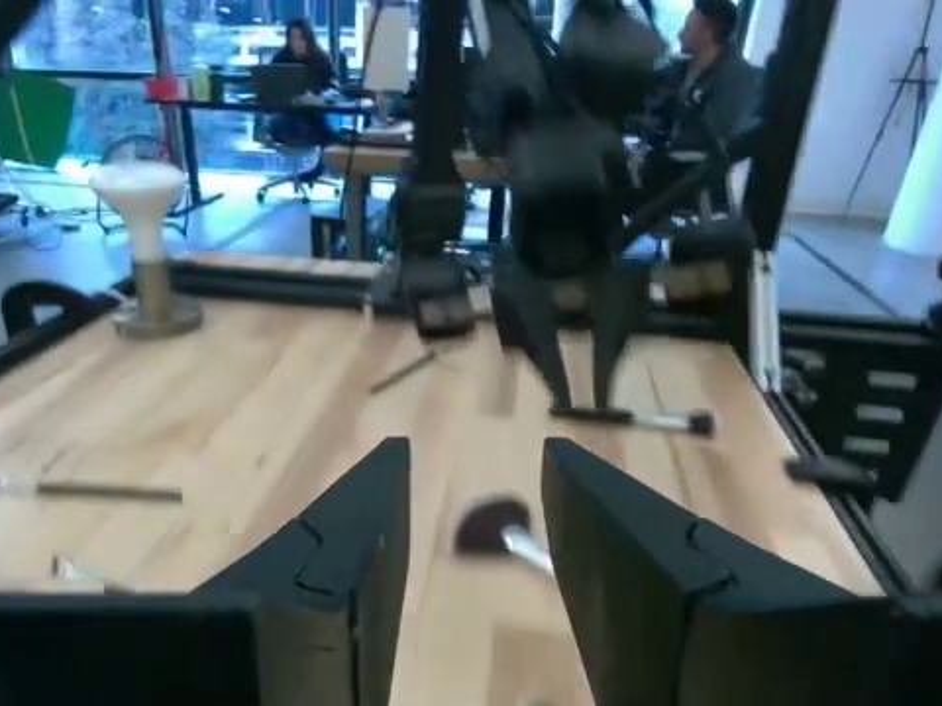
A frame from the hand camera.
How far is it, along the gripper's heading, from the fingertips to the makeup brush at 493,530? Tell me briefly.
Still 251 millimetres.
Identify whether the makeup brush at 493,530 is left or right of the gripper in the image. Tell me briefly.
Going by the photo, right.
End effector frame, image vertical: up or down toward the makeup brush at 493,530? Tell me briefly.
Nudge it down.
